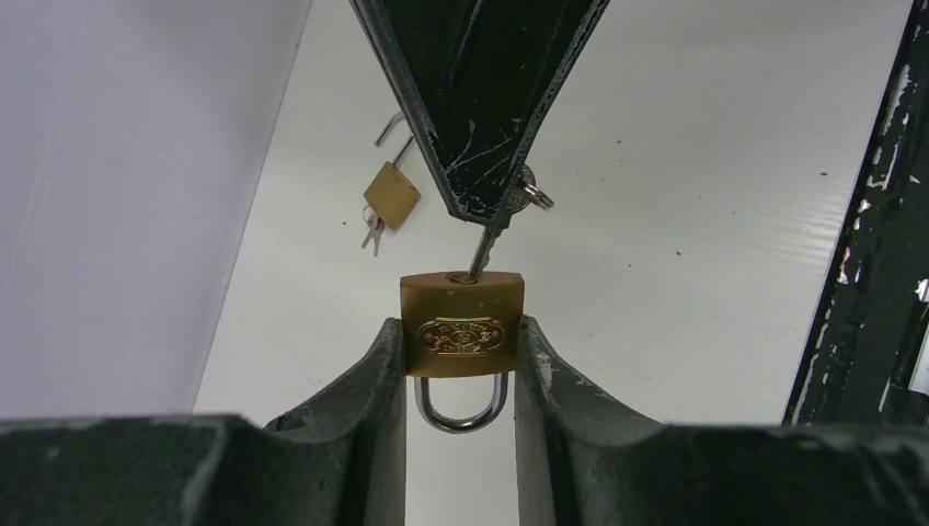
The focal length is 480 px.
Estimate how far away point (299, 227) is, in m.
0.64
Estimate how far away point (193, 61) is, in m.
0.63
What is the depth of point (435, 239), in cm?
50.4
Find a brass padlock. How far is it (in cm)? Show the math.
Location: (459, 309)
Edges: (462, 272), (462, 376)
Apparent size = 376 - 272 = 104 px
Actual size ≈ 3.2 cm
Distance = focal length × actual size / apparent size = 480 × 3.2 / 104 = 14.8 cm
